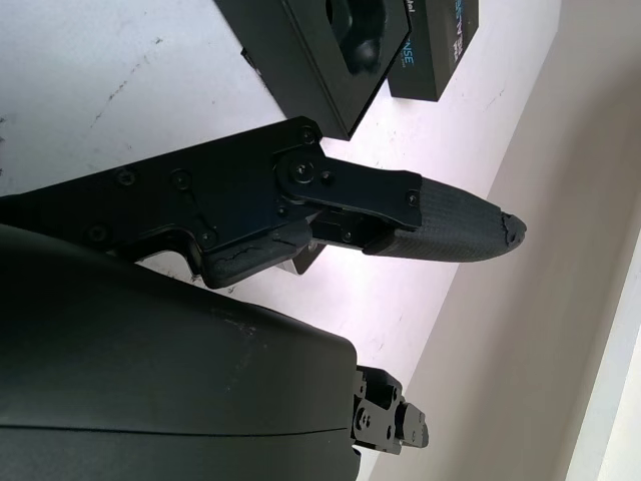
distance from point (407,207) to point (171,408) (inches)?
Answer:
2.5 in
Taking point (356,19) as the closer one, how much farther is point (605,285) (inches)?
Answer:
15.9 in
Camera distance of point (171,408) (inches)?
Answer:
2.4 in
